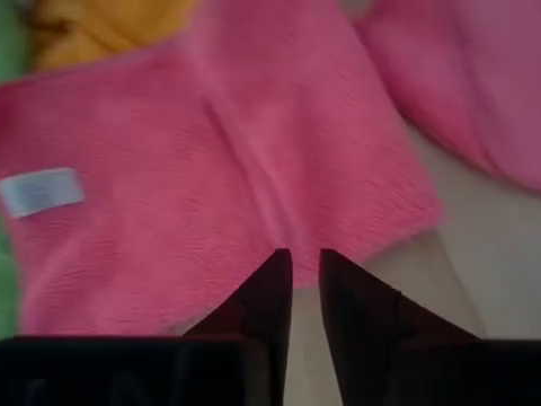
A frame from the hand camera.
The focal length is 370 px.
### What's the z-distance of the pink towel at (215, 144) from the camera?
189 millimeters.

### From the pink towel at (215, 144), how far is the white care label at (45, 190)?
90 millimeters.

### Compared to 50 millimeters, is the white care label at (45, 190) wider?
Nope.

